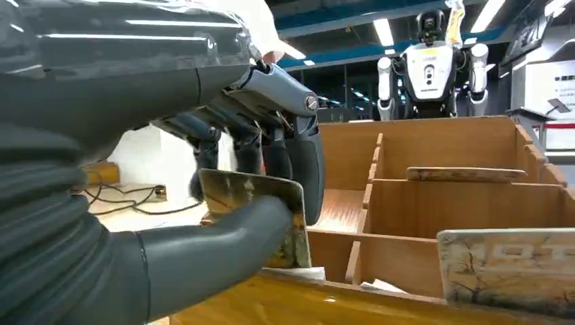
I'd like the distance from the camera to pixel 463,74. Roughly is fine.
Approximately 6 ft.

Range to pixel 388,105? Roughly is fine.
It's about 7 ft away.

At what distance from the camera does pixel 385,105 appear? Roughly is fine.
7 ft or so.

